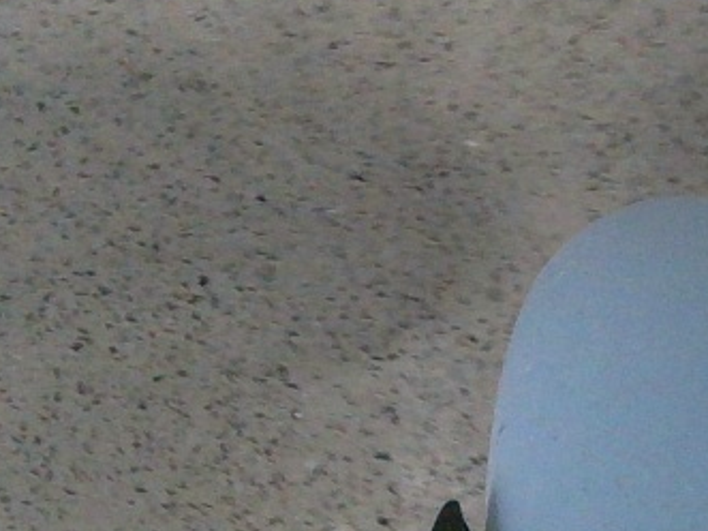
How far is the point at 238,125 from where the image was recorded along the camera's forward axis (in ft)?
0.762

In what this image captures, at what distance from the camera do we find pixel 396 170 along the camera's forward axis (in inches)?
8.74

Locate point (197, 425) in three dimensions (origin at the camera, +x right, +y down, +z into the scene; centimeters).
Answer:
(-4.0, 4.1, 21.9)

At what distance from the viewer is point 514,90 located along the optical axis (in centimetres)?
22.2

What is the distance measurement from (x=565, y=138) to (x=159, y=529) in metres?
0.144

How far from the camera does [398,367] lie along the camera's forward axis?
21.4 cm

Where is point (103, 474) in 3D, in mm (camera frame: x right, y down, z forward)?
(-64, 54, 219)

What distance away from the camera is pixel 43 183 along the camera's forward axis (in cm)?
23.0

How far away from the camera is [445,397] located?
21.2 cm

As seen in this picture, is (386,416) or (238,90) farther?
(238,90)

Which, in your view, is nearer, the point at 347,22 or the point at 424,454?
the point at 424,454

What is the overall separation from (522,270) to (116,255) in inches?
4.14

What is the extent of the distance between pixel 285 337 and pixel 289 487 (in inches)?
1.50

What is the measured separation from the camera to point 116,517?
21.7 centimetres

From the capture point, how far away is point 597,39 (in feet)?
0.731

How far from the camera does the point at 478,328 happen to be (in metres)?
0.213

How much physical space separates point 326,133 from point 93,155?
0.062 meters

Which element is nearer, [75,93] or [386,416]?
[386,416]

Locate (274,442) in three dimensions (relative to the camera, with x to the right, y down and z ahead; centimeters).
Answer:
(-2.0, 4.5, 21.5)

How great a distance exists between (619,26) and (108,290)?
14.8 cm

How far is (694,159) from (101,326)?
0.158 meters
